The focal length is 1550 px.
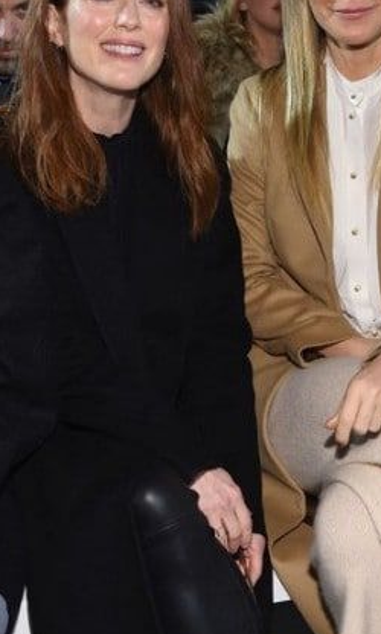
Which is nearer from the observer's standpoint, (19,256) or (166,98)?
(19,256)

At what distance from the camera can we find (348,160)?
277 cm

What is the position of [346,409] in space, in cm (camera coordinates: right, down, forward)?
(24, 14, 240)

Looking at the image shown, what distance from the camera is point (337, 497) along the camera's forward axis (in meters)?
2.42

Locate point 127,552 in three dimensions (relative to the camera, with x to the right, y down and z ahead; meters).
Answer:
(-0.10, 0.36, 2.36)

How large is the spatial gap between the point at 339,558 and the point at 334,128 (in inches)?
32.2

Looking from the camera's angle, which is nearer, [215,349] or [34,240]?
[34,240]

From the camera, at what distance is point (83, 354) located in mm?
2487

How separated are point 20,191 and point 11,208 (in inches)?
1.9

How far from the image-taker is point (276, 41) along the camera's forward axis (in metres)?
4.19

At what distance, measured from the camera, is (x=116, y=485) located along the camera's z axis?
7.79ft

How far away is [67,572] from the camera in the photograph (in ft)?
7.79

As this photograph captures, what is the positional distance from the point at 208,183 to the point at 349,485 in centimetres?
58

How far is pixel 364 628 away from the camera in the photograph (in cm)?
239

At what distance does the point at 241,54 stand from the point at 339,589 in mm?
1936

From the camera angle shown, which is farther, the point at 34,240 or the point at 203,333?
the point at 203,333

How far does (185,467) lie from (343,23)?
33.7 inches

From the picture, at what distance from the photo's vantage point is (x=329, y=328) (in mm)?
2690

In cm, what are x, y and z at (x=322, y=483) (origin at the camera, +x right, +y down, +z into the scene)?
(22, 28, 257)

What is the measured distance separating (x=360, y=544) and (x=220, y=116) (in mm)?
1666

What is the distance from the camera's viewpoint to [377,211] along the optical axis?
2730 mm
